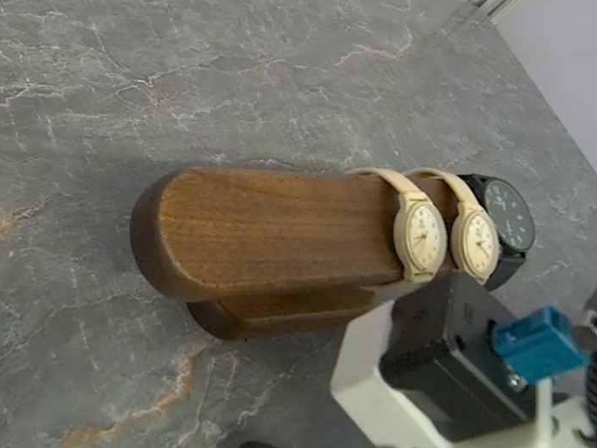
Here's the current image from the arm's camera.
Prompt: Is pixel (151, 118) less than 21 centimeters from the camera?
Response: No.

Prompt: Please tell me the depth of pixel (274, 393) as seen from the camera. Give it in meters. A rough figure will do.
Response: 0.32 meters or so.

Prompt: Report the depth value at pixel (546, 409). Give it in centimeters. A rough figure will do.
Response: About 17 centimeters from the camera.

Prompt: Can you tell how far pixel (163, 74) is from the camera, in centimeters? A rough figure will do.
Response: Close to 38 centimeters.

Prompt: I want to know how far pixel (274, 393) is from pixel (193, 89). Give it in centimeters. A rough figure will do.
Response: ~20 centimeters

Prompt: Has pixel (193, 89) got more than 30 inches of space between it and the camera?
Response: No.

